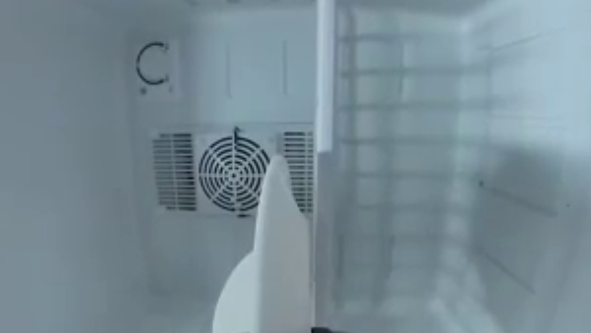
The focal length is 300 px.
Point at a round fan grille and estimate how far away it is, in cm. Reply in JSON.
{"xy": [233, 164], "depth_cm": 30.3}
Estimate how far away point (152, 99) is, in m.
0.297
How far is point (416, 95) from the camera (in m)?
0.286
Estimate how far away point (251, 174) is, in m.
0.302
